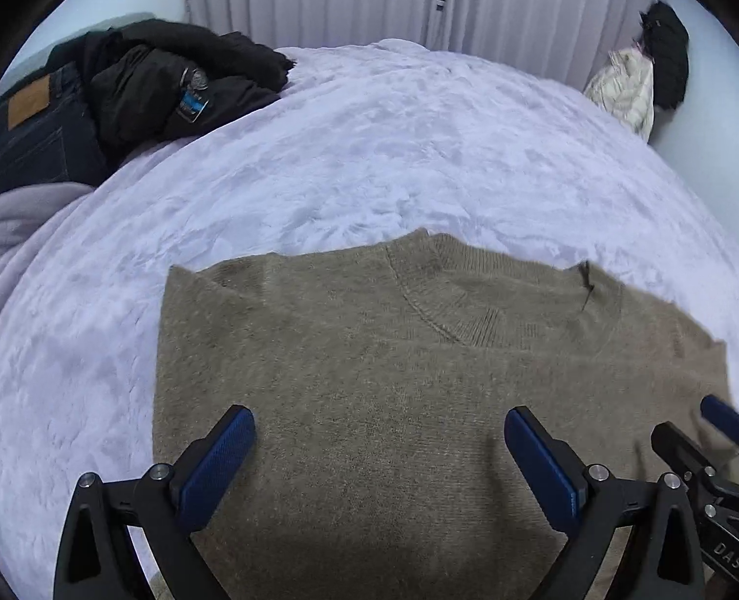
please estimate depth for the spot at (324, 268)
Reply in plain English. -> I'd say 17.1 centimetres.
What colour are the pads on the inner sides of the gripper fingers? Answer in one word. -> Blue
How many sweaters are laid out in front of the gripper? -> There is one sweater laid out in front of the gripper.
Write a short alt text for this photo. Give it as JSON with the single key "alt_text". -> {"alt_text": "Robot gripper fingers above a folded knit sweater lying on a soft bed cover, with dark clothing piled in the background"}
